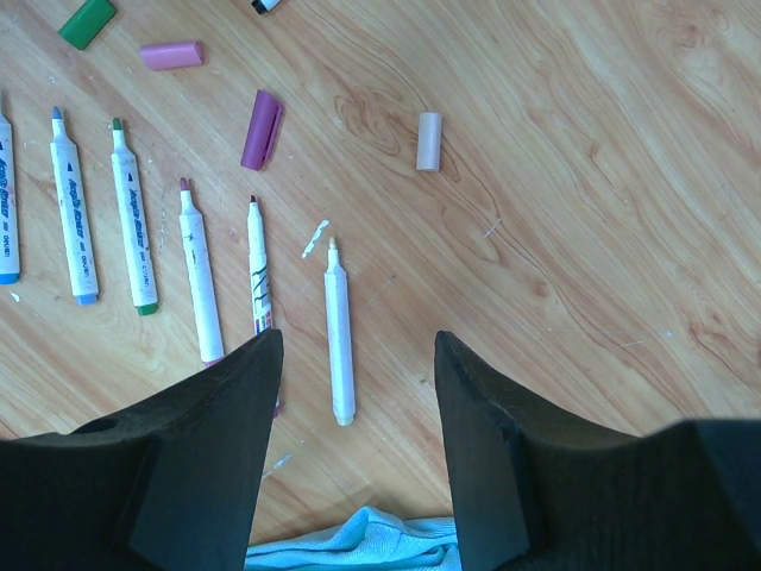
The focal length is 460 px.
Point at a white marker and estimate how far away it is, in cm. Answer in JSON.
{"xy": [64, 154], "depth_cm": 25.6}
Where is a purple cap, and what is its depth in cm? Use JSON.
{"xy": [268, 110], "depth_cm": 25.1}
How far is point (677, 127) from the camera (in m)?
0.257
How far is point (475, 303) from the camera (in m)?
0.275
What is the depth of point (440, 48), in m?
0.253
